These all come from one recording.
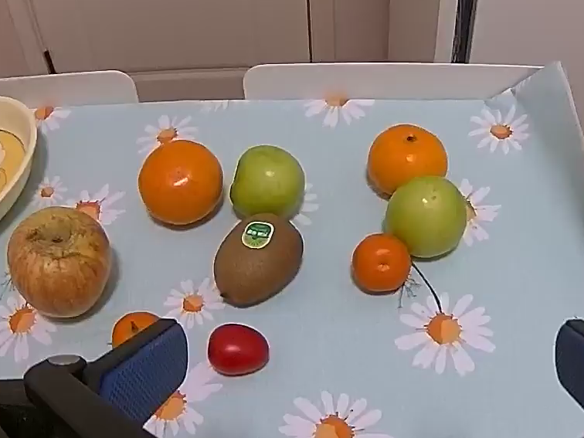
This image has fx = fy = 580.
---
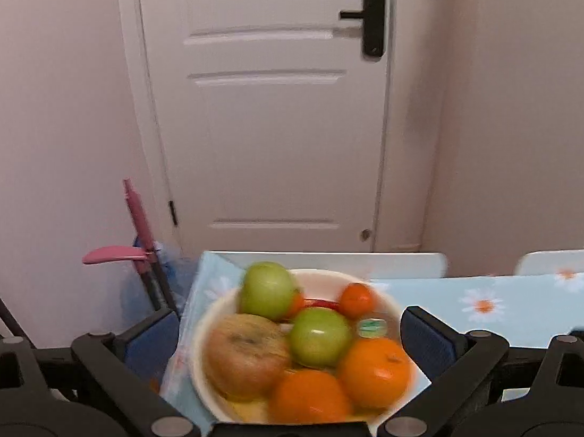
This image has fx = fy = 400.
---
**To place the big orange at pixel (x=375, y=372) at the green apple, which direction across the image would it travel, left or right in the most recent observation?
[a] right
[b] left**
[b] left

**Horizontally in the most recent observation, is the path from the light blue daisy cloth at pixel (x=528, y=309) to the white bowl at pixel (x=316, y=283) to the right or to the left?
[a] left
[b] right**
[a] left

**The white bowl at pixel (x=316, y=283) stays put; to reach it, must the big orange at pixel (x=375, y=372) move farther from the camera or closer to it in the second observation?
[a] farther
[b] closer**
[a] farther

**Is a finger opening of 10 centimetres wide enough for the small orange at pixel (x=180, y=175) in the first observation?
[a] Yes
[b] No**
[a] Yes

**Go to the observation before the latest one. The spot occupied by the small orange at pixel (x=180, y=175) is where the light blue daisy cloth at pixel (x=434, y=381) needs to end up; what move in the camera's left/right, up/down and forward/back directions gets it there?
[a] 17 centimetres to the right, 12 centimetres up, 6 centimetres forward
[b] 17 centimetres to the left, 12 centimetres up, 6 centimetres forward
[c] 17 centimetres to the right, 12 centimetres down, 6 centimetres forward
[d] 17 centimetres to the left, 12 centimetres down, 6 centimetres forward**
[b] 17 centimetres to the left, 12 centimetres up, 6 centimetres forward

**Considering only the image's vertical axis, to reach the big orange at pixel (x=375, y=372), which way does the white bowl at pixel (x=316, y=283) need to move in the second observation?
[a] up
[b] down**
[b] down

